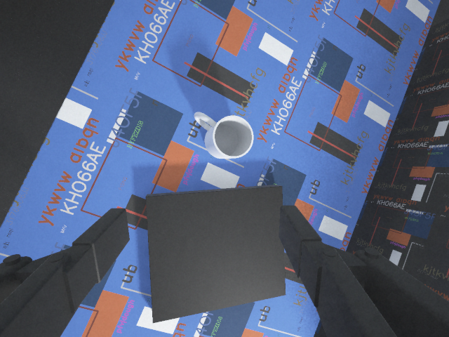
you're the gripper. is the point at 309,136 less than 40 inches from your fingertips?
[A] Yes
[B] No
A
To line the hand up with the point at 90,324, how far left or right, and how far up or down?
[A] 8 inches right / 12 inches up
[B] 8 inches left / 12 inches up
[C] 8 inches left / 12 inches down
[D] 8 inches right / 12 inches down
C
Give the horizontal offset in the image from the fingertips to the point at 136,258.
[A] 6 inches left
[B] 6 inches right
A
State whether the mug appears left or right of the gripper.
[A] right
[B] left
A
